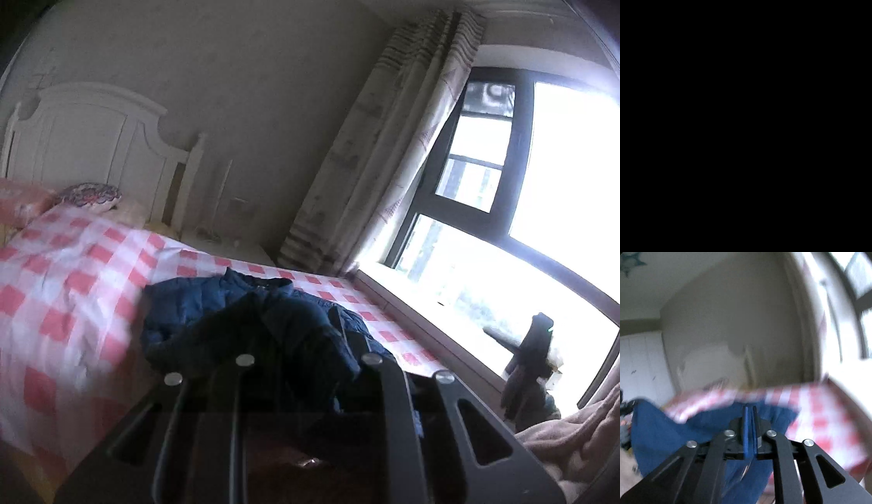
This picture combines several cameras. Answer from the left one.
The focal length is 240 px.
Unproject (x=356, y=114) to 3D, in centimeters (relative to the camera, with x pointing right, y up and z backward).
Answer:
(29.4, 86.9, -125.0)

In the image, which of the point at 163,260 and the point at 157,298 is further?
the point at 163,260

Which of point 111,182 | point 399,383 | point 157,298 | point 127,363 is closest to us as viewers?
point 399,383

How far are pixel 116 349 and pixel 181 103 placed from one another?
1.27m

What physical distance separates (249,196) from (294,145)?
0.42 m

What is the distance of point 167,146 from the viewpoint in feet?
3.37

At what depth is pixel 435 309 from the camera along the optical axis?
2.961 ft

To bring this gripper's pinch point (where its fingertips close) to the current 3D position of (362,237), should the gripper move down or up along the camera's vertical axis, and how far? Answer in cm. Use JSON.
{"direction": "up", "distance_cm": 11.5}

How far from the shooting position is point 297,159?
142.6cm

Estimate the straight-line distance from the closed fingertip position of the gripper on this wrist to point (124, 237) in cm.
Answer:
59.4

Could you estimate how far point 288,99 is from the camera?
1231 millimetres

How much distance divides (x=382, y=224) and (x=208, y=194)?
3.159 feet

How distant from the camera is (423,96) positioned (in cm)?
86.7

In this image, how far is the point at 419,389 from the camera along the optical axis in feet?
0.22

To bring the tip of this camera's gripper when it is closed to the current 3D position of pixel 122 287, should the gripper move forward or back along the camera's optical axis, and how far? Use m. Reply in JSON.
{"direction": "forward", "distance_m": 0.233}

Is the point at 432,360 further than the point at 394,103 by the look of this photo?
No

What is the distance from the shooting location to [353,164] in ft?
4.13

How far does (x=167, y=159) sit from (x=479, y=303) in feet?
5.78

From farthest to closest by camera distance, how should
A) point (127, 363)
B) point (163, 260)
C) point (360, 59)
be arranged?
point (360, 59)
point (163, 260)
point (127, 363)

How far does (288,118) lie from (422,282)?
125.9 centimetres

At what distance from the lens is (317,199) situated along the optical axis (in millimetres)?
1303

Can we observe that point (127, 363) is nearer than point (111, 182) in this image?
Yes

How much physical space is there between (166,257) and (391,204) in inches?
33.42

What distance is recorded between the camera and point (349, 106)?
138.7cm

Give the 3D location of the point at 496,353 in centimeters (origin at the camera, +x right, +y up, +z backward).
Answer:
(69.7, -35.8, -62.5)

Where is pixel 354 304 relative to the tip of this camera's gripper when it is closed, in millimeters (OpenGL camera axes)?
(160, -127, -672)

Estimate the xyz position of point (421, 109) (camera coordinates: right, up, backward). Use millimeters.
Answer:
(539, 698, -881)
